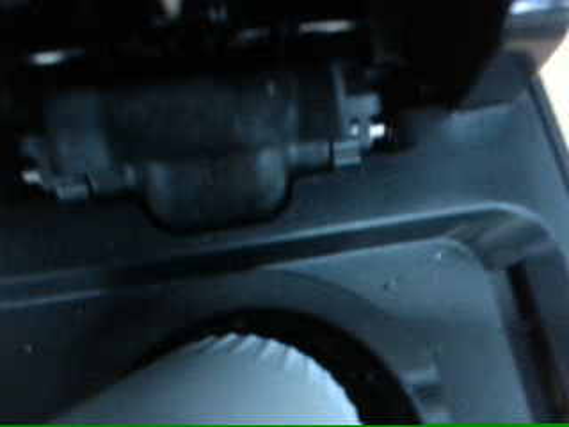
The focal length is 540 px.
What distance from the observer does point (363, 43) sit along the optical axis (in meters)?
0.098

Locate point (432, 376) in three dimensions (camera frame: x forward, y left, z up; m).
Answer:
(0.079, -0.020, -0.024)

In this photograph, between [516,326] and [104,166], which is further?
[516,326]

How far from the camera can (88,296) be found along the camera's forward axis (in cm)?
8.7

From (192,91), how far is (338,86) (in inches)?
0.62

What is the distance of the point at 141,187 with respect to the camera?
8.3 centimetres

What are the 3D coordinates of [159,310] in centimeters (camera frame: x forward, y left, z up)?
(8.0, 2.0, -1.4)

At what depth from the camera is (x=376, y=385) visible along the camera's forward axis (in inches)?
3.30

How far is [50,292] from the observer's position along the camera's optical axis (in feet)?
0.279

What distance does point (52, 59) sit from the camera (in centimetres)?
9.3

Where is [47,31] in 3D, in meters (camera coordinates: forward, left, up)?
(0.092, 0.041, 0.030)

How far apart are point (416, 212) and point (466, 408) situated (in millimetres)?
32

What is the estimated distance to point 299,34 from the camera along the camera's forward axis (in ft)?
0.314

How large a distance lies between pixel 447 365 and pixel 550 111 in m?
0.047

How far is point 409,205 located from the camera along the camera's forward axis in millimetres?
88

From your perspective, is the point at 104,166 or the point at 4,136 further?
the point at 4,136

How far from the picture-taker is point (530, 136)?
3.66 inches

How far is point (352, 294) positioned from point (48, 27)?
6.7 centimetres

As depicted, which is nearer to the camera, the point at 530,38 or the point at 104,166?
the point at 104,166

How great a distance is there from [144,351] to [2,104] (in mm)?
46
